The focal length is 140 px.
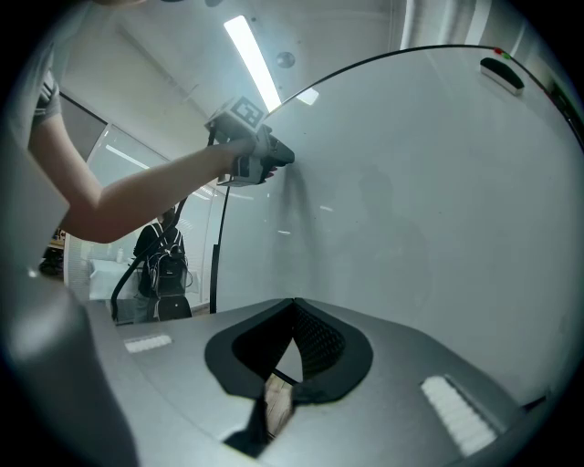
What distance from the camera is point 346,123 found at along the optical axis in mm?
251

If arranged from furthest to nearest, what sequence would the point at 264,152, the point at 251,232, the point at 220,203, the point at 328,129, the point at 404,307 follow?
the point at 220,203 > the point at 251,232 > the point at 328,129 > the point at 264,152 > the point at 404,307

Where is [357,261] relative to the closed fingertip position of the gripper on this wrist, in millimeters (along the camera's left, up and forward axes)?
(-106, 7, 95)

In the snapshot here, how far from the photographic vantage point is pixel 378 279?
6.95 inches

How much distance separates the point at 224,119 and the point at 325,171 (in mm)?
209

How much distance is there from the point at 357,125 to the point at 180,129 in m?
2.880

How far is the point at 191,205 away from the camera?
6.906 feet

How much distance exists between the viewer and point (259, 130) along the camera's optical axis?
208 millimetres

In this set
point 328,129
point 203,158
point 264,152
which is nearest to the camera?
point 203,158

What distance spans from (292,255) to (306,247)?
0.121 ft

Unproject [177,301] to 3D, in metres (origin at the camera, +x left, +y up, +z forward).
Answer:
(1.060, -0.641, 0.961)

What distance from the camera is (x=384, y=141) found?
19.6cm

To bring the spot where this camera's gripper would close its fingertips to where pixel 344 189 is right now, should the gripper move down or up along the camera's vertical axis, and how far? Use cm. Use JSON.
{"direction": "up", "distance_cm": 12.9}

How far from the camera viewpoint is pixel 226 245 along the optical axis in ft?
1.575

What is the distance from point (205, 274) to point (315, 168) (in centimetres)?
290.2

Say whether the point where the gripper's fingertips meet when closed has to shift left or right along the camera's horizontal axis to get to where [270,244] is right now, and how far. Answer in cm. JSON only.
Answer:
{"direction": "left", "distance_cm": 4.8}

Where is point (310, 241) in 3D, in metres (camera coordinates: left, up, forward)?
(-0.033, -0.019, 0.261)

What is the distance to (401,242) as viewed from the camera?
16.6 cm

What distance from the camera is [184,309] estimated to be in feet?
3.285

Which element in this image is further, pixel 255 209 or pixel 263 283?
pixel 255 209

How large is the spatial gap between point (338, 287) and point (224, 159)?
29.5 centimetres

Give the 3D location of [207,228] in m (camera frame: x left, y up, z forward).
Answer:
(1.681, 0.060, 2.450)

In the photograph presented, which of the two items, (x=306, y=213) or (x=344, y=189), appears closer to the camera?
(x=344, y=189)

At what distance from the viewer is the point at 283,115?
0.417 metres

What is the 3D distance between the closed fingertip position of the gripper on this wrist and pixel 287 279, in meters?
0.179

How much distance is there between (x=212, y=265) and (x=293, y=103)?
71.1 cm

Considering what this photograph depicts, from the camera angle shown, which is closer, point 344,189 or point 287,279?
point 344,189
